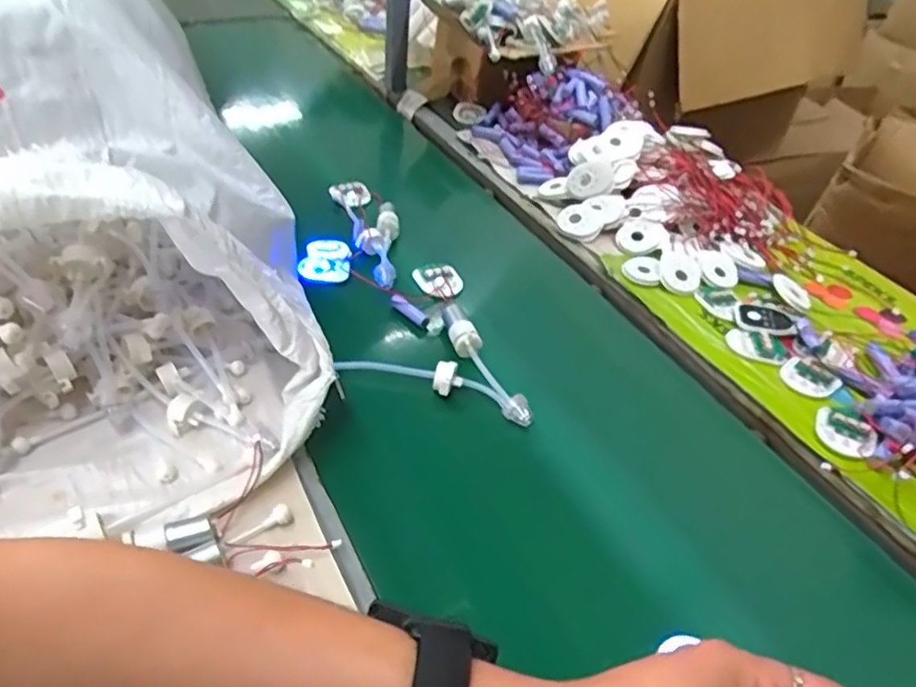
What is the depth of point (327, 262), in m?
0.73
